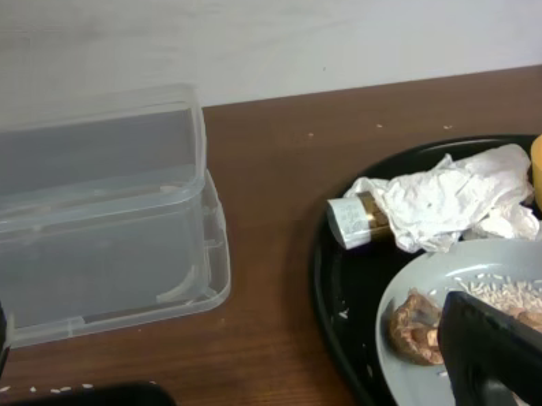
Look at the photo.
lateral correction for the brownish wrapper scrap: right by 4.0 in
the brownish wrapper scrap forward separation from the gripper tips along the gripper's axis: 8.1 in
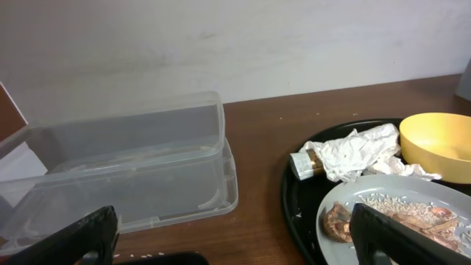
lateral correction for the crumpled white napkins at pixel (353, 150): right by 6.3 in
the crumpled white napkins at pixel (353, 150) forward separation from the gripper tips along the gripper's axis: 8.3 in
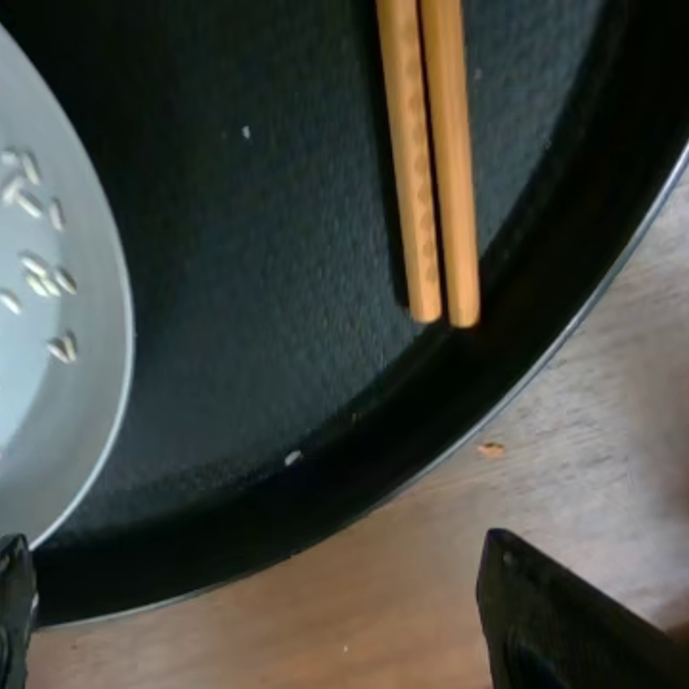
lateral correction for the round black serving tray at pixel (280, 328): right by 0.2 in
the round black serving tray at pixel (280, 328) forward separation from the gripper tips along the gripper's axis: 3.4 in
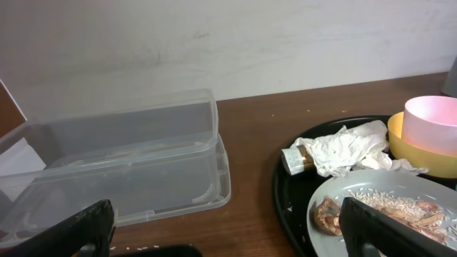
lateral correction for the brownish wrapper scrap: right by 4.0 in
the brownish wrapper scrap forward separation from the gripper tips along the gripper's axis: 8.4 in
